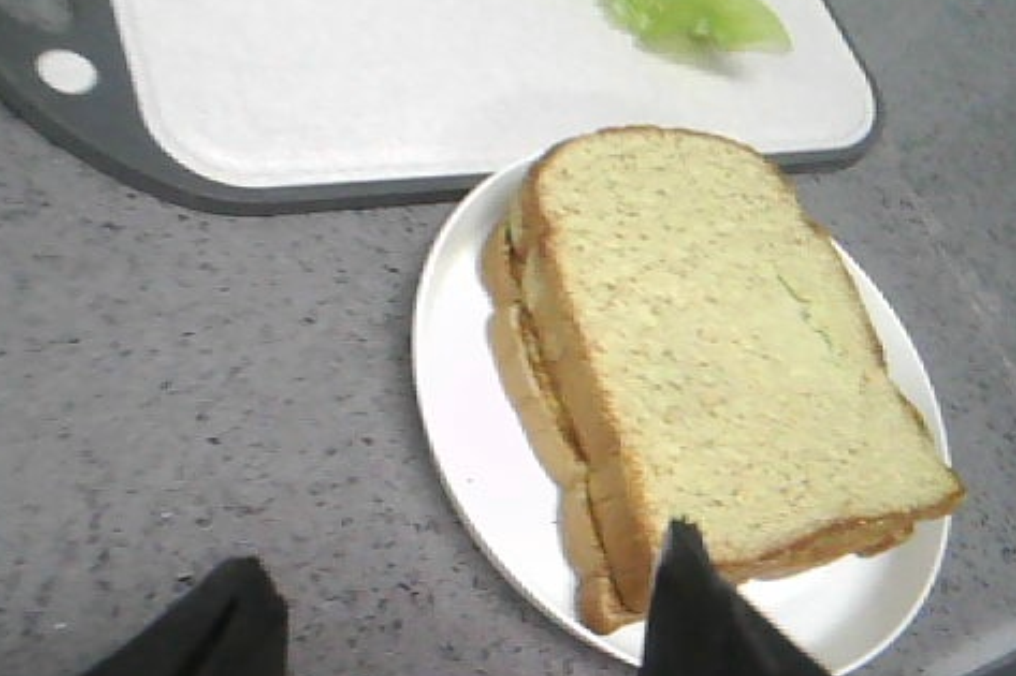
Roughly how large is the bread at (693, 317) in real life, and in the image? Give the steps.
True span: about 14.1 cm
Edge pixels: (629, 127), (780, 574)
Span in the image = sqrt((780 - 629)^2 + (574 - 127)^2) = 472 px
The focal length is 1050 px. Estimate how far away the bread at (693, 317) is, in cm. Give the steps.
Depth = focal length * true span / span in the image = 1050 * 14.1 / 472 = 31.4 cm
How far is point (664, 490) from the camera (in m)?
0.27
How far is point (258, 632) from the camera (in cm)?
11.2
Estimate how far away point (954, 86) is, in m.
0.49
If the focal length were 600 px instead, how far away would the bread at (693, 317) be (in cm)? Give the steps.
Depth = focal length * true span / span in the image = 600 * 14.1 / 472 = 17.9 cm
